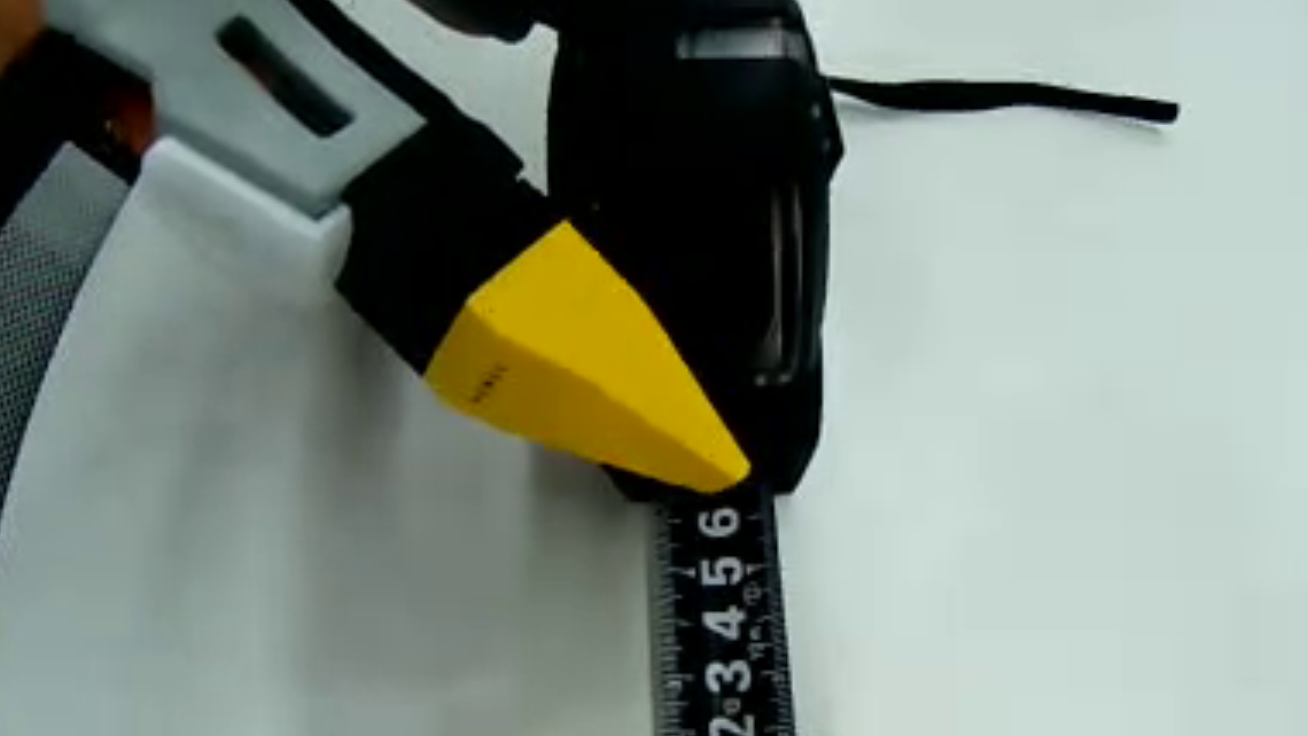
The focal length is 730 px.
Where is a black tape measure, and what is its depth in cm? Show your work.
Pixel: (724, 717)
Opposite edges: (657, 677), (787, 665)
Span in pixels = √((787 − 657)² + (677 − 665)²) = 131 px
Actual span ≈ 2.2 cm
Depth = focal length × actual span / span in pixels = 730 × 2.2 / 131 = 12.3 cm
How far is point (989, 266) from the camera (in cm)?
18.0
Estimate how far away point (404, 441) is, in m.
0.16
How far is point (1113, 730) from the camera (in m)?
0.12
